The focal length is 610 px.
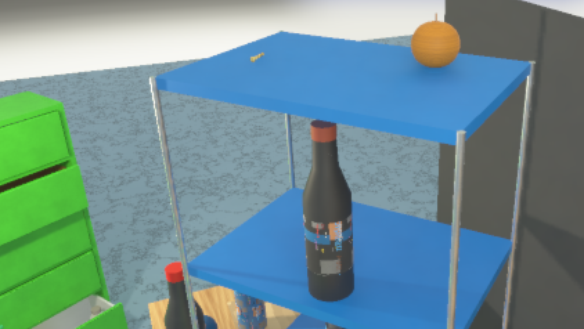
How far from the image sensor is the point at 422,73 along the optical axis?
72.9cm

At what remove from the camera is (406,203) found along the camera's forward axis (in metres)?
2.795

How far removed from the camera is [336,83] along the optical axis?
2.335 feet

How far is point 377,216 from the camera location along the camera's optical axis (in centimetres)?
96.2

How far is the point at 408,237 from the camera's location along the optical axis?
2.953 ft

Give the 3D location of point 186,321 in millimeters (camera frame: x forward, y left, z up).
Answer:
(993, 158, -245)

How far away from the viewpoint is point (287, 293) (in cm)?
80.4

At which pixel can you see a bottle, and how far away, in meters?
(328, 219), 0.728 meters

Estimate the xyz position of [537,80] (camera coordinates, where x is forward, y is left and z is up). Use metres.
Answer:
(0.974, -0.410, 0.140)

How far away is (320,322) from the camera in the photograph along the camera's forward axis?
1157 mm

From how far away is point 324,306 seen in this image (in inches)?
30.44
